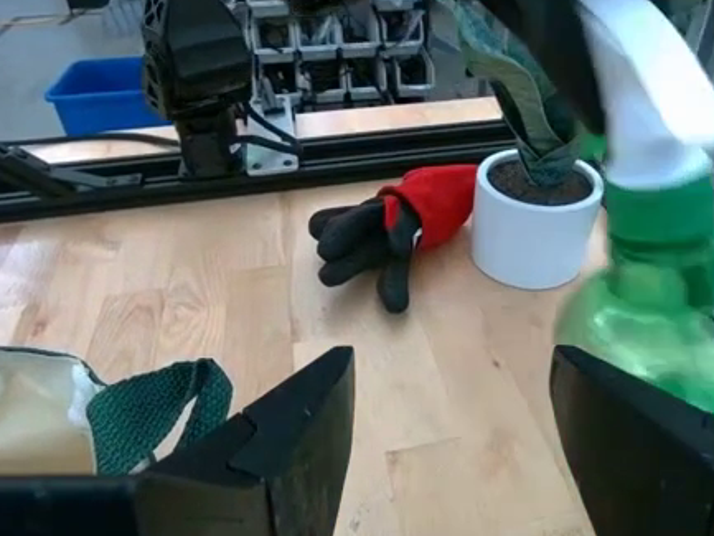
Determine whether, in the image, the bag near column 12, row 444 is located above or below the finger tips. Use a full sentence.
In the image, the bag near column 12, row 444 is below the finger tips.
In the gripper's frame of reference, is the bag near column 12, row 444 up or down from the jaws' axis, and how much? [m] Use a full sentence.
The gripper's vertical error to the bag near column 12, row 444, expressed in its own frame, is 0.057 m down.
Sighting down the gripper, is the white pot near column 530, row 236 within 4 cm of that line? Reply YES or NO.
NO.
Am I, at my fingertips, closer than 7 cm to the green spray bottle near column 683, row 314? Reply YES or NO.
NO.
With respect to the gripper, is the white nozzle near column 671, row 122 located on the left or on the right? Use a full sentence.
In the photo, the white nozzle near column 671, row 122 is found to the right of the gripper.
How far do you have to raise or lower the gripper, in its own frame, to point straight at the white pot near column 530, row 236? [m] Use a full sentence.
The up/down offset of the white pot near column 530, row 236 from the tool axis, in the end effector's frame, is 0.054 m down.
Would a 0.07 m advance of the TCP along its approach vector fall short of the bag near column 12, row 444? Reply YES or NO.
NO.
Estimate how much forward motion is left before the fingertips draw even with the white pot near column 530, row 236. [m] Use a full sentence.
In the pointing direction, the distance still to close between the jaws and the white pot near column 530, row 236 is 0.276 m.
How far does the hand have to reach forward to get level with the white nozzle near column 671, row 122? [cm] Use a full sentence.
The axial distance from the jaws to the white nozzle near column 671, row 122 is 3.7 cm.
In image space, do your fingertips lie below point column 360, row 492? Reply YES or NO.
NO.
